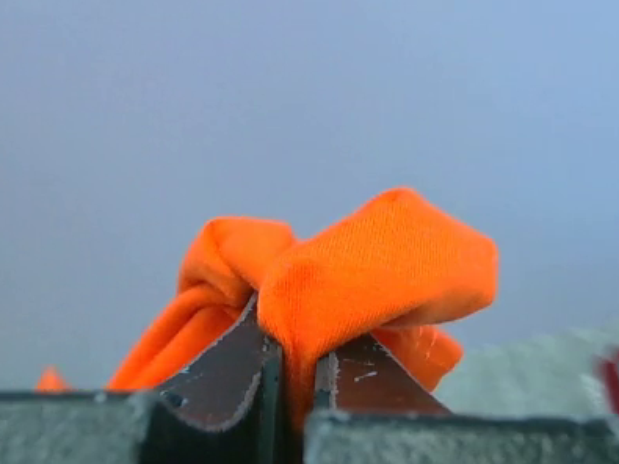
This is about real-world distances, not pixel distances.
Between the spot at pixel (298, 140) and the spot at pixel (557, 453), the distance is 52.6 cm.
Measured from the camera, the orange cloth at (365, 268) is 11.5 cm away.
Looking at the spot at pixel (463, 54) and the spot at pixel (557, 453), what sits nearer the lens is the spot at pixel (557, 453).
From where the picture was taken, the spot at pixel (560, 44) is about 58.4 cm away.
